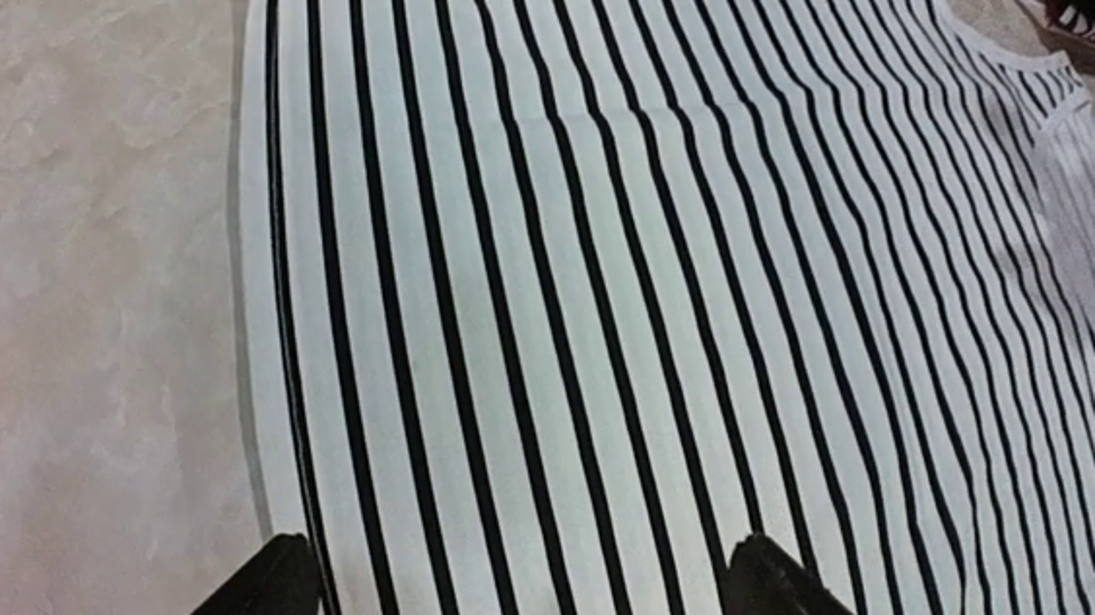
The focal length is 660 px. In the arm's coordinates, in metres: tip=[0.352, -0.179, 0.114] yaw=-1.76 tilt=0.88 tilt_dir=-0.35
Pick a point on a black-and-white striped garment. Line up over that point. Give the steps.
Black-and-white striped garment: at (637, 272)
Where the gripper would land: (455, 545)
Error right in the image: about 0.065 m
Error up in the image: about 0.099 m
Image right, in the arm's axes = (cos(yaw), sin(yaw)) = (cos(-1.76), sin(-1.76)) = (-0.188, -0.982)
Image up, in the arm's axes = (-sin(yaw), cos(yaw)) = (0.982, -0.188)
Move = error right * image right + error up * image up = 0.065 * (-0.188, -0.982) + 0.099 * (0.982, -0.188) = (0.085, -0.082) m
Target = tip + move = (0.352, -0.179) + (0.085, -0.082) = (0.437, -0.261) m
Distance to move = sqrt(0.085^2 + (-0.082)^2) = 0.118 m
Already lined up (within 0.02 m)? 0.118 >= 0.02, so no
